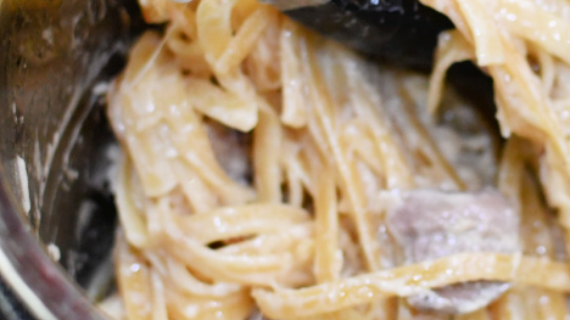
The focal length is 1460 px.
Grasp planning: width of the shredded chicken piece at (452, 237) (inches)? About 1.1 in, judging by the image.
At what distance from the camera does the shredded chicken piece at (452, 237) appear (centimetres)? Close to 28.6 cm.
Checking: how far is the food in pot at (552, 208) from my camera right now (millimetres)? About 309 mm.
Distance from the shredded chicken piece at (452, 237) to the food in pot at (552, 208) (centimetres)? roughly 3.1 cm
